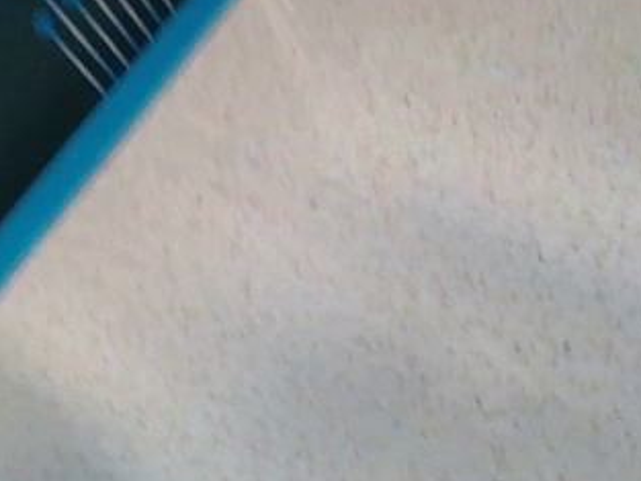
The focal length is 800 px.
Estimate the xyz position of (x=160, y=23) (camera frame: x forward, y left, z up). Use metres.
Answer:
(0.796, 0.159, 0.215)

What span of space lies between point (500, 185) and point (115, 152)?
0.348 m

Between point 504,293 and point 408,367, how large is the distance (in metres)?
0.073

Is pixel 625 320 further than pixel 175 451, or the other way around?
pixel 175 451

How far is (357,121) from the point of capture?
61.3 cm

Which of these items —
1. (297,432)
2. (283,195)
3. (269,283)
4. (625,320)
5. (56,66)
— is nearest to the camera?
(625,320)

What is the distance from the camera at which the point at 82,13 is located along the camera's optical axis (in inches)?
28.67

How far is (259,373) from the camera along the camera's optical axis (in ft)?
1.716

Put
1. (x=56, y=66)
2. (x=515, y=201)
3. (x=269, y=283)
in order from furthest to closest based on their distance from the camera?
(x=56, y=66), (x=269, y=283), (x=515, y=201)

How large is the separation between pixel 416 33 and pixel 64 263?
1.114 ft

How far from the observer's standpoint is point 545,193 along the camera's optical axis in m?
0.516

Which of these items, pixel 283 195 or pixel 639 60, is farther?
pixel 283 195

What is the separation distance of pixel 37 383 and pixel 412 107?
1.146 ft

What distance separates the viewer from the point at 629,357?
1.445ft

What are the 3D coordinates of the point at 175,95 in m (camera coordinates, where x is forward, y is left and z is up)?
(0.720, 0.131, 0.130)

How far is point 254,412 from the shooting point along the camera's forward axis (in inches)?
20.02

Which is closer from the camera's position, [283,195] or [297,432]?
[297,432]

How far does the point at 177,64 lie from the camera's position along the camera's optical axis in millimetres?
758

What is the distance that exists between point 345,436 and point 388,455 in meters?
0.030

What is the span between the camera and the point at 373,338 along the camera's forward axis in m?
0.506

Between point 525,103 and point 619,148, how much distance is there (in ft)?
0.248

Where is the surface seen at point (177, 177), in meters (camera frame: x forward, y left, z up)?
(0.659, 0.119, 0.052)

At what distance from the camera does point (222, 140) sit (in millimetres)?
661
